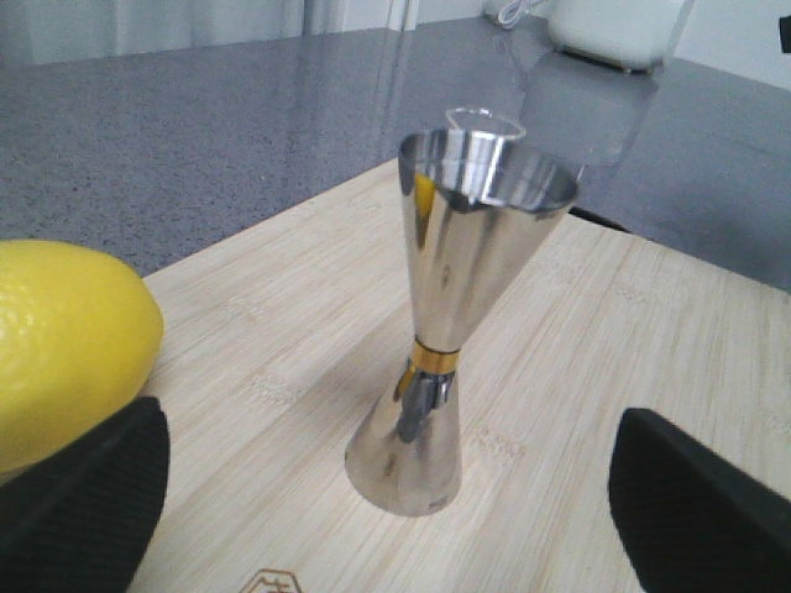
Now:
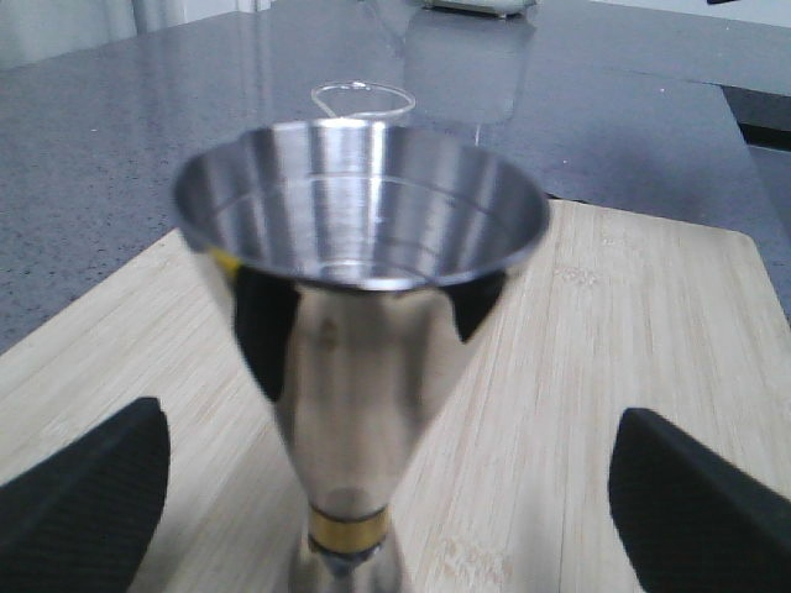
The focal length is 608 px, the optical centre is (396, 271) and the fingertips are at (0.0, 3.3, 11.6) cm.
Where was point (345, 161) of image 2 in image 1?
[478, 155]
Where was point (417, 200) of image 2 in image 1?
[511, 183]
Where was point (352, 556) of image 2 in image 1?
[432, 377]
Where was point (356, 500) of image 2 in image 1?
[442, 337]
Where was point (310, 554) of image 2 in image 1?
[410, 369]
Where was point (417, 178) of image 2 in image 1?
[513, 171]
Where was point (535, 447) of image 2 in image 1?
[561, 392]
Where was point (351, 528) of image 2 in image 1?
[436, 357]
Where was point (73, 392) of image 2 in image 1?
[249, 282]
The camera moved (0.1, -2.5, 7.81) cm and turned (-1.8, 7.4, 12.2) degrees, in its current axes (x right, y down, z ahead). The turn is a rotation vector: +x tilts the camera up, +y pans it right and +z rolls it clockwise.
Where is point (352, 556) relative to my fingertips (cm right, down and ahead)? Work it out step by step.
Same point in image 1: (432, 377)
Lens distortion: small
Without the rotation = (432, 377) rotated by (1.8, -7.4, -12.2) degrees = (373, 356)
Disparity in y = 356 - 556 = -200 px
Pixels from centre = 356 - 271 = 85 px
Depth = (focal length * move down - pixels from centre * move ahead) / disparity = (608 * (-2.5) - 85 * 7.81) / (-200) = (-1520 - 663.85) / (-200) = -2183.85 / (-200) = 10.9 cm
Right of the camera = (x - centre x) * depth / focal length = (352 - 396) * 10.9 / 608 = -0.8 cm
Down from the camera = (y - centre y) * depth / focal length = (556 - 271) * 10.9 / 608 = 5.1 cm
From the fingertips = (right, down, depth) - fingertips = (-0.8, 5.1, 10.9) - (0.0, 3.3, 11.6) = (-0.8, 1.8, -0.7) cm
If I closed now, would that point be between the fingertips? maybe
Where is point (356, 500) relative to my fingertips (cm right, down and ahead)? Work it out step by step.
Same point in image 1: (442, 337)
Lens distortion: small
Without the rotation = (442, 337) rotated by (1.8, -7.4, -12.2) degrees = (375, 315)
Disparity in y = 315 - 500 = -185 px
Pixels from centre = 315 - 271 = 44 px
Depth = (focal length * move down - pixels from centre * move ahead) / disparity = (608 * (-2.5) - 44 * 7.81) / (-185) = (-1520 - 343.64) / (-185) = -1863.64 / (-185) = 10.1 cm
Right of the camera = (x - centre x) * depth / focal length = (356 - 396) * 10.1 / 608 = -0.7 cm
Down from the camera = (y - centre y) * depth / focal length = (500 - 271) * 10.1 / 608 = 3.8 cm
From the fingertips = (right, down, depth) - fingertips = (-0.7, 3.8, 10.1) - (0.0, 3.3, 11.6) = (-0.7, 0.5, -1.5) cm
If I closed now, would that point be between the fingertips? yes
